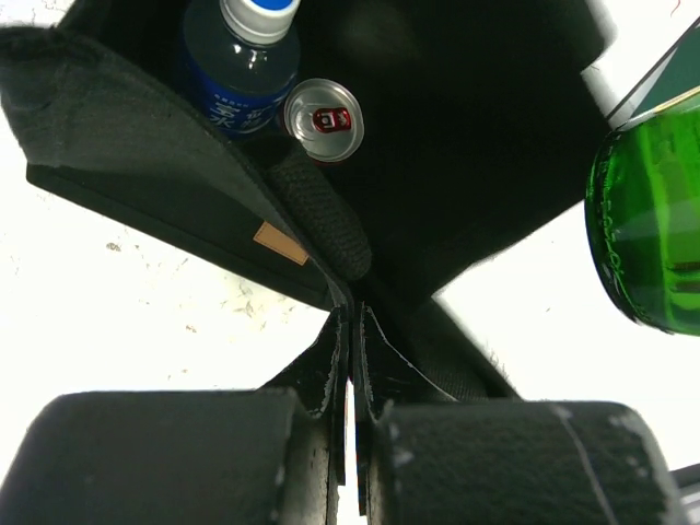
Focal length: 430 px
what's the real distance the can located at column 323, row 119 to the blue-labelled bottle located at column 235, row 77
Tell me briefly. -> roughly 7 cm
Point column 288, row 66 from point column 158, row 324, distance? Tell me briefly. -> Roughly 22 cm in a straight line.
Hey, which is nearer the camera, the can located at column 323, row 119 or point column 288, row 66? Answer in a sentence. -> Point column 288, row 66 is in front.
